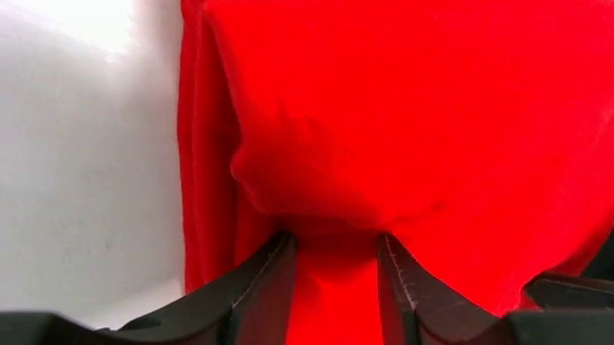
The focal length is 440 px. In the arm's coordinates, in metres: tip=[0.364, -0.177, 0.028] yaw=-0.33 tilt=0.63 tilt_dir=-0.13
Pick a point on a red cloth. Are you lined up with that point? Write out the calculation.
Red cloth: at (376, 86)
Going straight down, the gripper lands at: (333, 243)
Offset right in the image ≈ 0.016 m
Offset up in the image ≈ 0.054 m
Image right, in the arm's axes = (cos(yaw), sin(yaw)) = (cos(-0.33), sin(-0.33)) = (0.946, -0.324)
Image up, in the arm's axes = (-sin(yaw), cos(yaw)) = (0.324, 0.946)
Move = offset right * image right + offset up * image up = 0.016 * (0.946, -0.324) + 0.054 * (0.324, 0.946) = (0.033, 0.046) m
New position = tip + move = (0.364, -0.177) + (0.033, 0.046) = (0.397, -0.131) m
Length of the move = sqrt(0.033^2 + 0.046^2) = 0.057 m
Lined up (within 0.02 m)? 0.057 >= 0.02, so no
